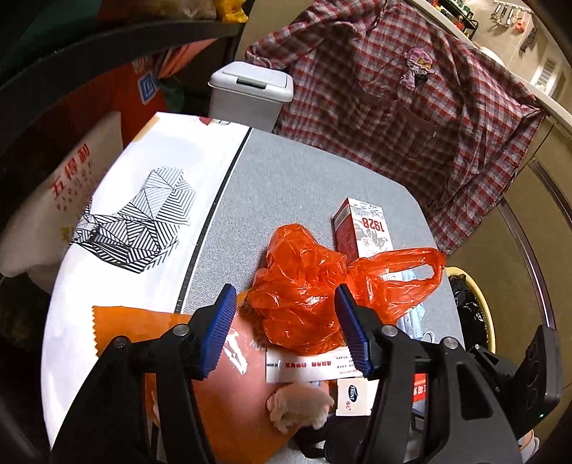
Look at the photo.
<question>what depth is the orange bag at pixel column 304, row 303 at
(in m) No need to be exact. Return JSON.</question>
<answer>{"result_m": 0.12}</answer>
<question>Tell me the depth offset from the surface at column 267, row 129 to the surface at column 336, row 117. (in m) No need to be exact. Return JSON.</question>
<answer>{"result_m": 0.18}</answer>
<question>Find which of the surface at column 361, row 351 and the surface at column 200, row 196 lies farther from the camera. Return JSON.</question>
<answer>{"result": "surface at column 200, row 196"}</answer>
